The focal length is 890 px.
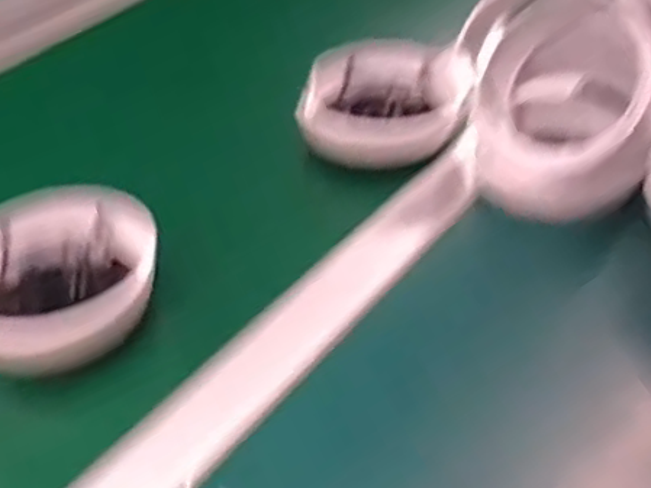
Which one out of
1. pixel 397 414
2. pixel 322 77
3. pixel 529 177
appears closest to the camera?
pixel 397 414

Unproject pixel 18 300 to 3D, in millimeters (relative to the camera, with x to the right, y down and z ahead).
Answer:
(-178, 32, 514)

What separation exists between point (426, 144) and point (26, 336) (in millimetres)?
293

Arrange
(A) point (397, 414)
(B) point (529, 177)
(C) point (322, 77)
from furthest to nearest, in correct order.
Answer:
1. (C) point (322, 77)
2. (B) point (529, 177)
3. (A) point (397, 414)

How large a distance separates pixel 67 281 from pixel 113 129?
0.23 meters

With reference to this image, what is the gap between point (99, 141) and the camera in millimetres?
724

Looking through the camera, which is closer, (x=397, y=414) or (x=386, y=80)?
(x=397, y=414)

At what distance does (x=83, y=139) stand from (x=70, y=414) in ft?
0.73

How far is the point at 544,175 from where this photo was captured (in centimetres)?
54.5

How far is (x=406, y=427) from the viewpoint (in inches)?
19.41

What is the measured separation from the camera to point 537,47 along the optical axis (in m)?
0.58

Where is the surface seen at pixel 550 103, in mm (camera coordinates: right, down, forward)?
(168, -105, 661)

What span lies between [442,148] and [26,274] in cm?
28.8

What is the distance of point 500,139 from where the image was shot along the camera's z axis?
0.59 meters

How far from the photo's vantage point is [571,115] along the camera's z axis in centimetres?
64.8

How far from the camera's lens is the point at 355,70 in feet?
2.21

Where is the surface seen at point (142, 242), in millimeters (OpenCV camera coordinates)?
(-108, -1, 522)

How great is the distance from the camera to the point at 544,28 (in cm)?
56.2

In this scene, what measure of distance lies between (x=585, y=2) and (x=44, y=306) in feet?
1.22

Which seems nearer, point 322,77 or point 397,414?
point 397,414

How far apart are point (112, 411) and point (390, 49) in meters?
0.36

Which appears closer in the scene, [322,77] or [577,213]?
[577,213]

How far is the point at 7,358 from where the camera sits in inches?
19.31
